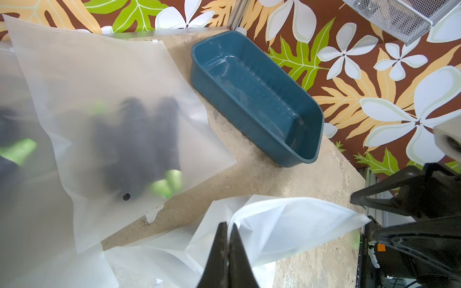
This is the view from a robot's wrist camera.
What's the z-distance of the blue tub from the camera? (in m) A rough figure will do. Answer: approximately 0.48 m
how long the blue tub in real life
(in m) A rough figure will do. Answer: approximately 0.35 m
